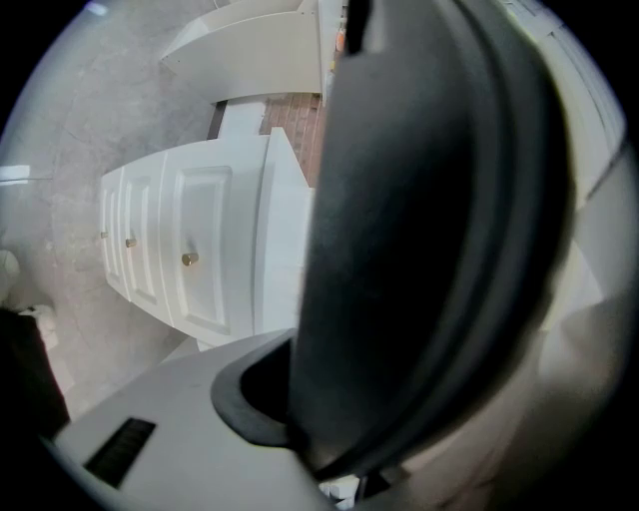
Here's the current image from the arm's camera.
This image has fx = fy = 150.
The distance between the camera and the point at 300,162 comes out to 75.6 centimeters.
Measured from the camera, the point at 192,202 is 19.3 centimeters away.
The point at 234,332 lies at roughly 23.6 centimeters from the camera.
